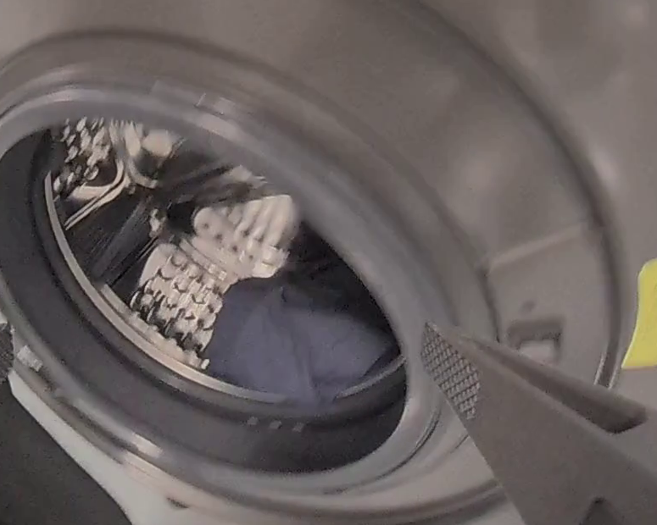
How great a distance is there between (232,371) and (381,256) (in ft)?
0.89

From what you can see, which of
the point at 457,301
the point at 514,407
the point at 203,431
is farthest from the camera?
the point at 203,431

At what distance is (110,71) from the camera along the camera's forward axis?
0.496 ft

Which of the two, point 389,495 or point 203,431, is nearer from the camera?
point 389,495

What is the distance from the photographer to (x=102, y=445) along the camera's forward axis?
15.44 inches

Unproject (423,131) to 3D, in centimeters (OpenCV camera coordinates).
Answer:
(3.2, -4.1, 14.4)

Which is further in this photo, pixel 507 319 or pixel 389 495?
pixel 389 495

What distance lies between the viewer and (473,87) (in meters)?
0.13

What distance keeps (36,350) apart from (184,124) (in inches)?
11.12

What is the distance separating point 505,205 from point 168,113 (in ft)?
0.42

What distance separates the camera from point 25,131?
17.7 centimetres

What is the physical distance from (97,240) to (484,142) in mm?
456

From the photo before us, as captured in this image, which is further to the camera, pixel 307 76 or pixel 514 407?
pixel 307 76

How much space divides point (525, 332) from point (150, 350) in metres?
0.33

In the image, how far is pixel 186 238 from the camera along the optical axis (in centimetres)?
61.3

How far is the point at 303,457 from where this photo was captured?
32.8cm

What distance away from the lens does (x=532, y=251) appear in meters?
0.16

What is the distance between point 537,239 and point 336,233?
0.238ft

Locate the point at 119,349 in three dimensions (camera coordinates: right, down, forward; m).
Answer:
(-0.182, 0.088, 0.385)

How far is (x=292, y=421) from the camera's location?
1.194 ft

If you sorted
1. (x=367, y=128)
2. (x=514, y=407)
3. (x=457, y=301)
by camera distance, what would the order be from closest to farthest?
(x=514, y=407), (x=367, y=128), (x=457, y=301)

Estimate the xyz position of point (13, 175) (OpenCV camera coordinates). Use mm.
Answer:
(-205, -45, 240)

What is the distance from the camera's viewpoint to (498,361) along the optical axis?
9.6 centimetres
